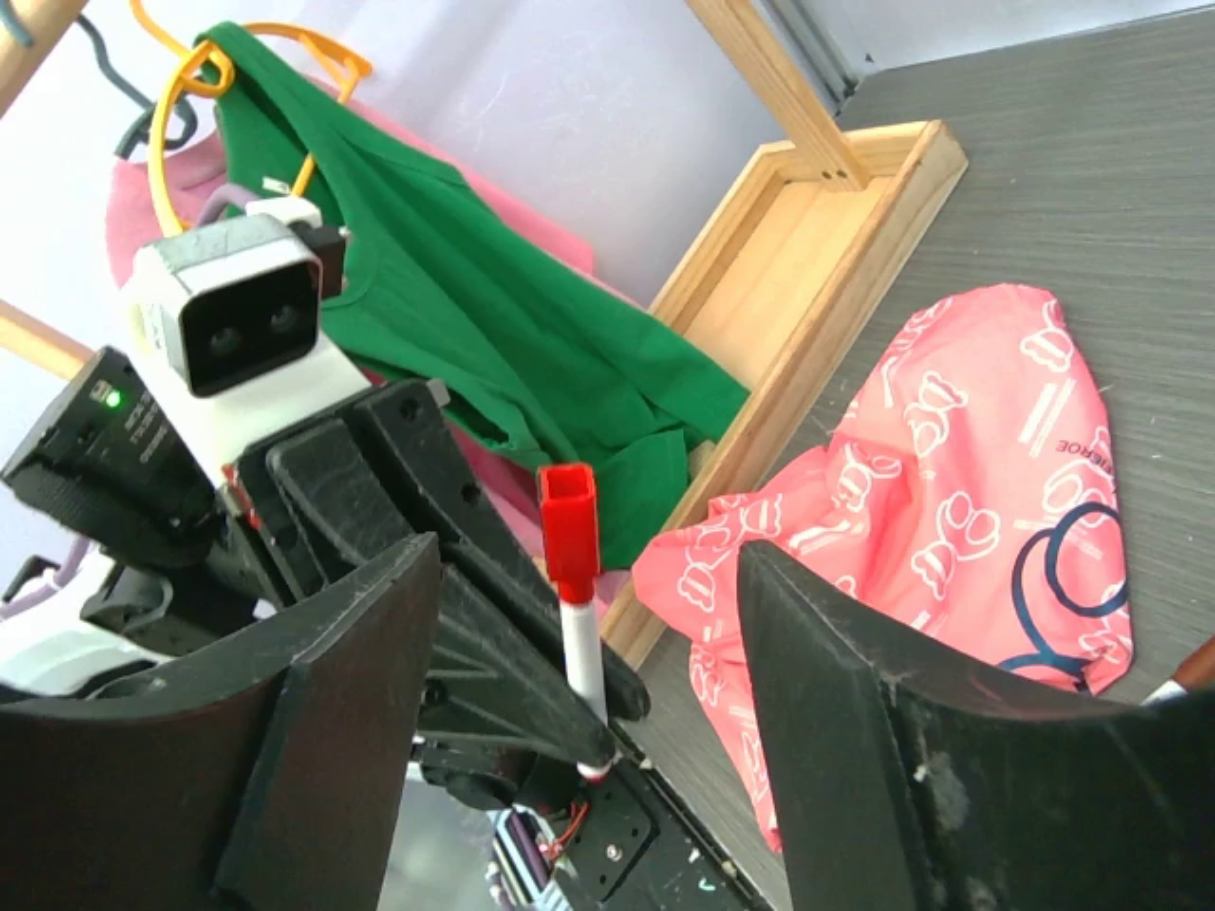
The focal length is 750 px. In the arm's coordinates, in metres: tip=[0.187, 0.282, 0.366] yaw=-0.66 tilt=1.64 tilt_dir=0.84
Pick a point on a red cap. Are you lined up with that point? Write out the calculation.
Red cap: pixel (568, 522)
Going straight down, the gripper lands: below the image
Error right in the image ≈ -0.004 m
Error up in the image ≈ 0.010 m
Image right, in the arm's axes = (cos(yaw), sin(yaw)) = (cos(-0.66), sin(-0.66)) = (0.790, -0.613)
Image up, in the arm's axes = (-sin(yaw), cos(yaw)) = (0.613, 0.790)
Move = error right × image right + error up × image up = -0.004 × (0.790, -0.613) + 0.010 × (0.613, 0.790) = (0.003, 0.010) m
New position = tip + move = (0.187, 0.282) + (0.003, 0.010) = (0.190, 0.292) m
Length of the move = √(0.003² + 0.010²) = 0.010 m
Lined up (within 0.02 m)? 0.010 < 0.02, so yes
